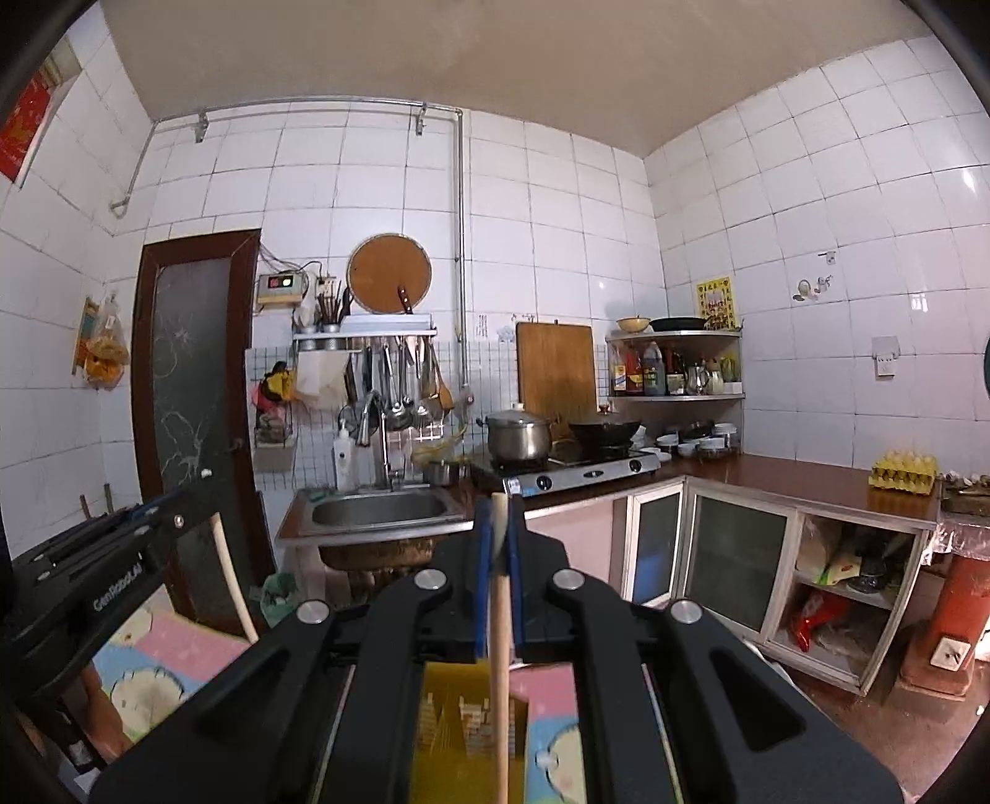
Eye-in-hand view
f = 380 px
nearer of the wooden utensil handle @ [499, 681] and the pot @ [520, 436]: the wooden utensil handle
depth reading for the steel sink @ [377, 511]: 120.8 cm
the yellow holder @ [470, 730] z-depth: 25.9 cm
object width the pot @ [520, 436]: 23.3 cm
